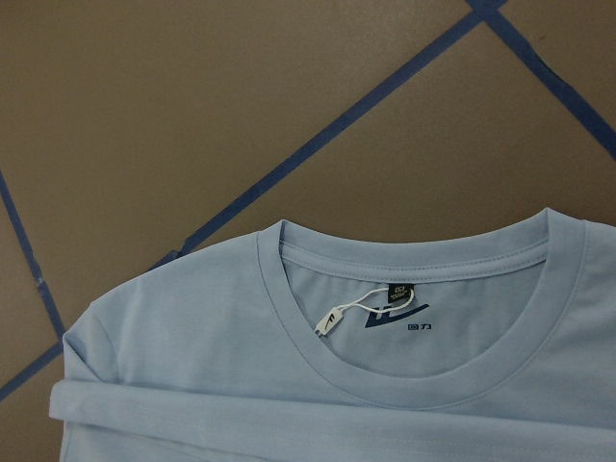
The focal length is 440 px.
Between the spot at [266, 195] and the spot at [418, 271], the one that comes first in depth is the spot at [418, 271].
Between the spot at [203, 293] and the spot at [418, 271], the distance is 6 inches.
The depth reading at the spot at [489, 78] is 11 inches.
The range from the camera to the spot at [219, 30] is 14 inches.
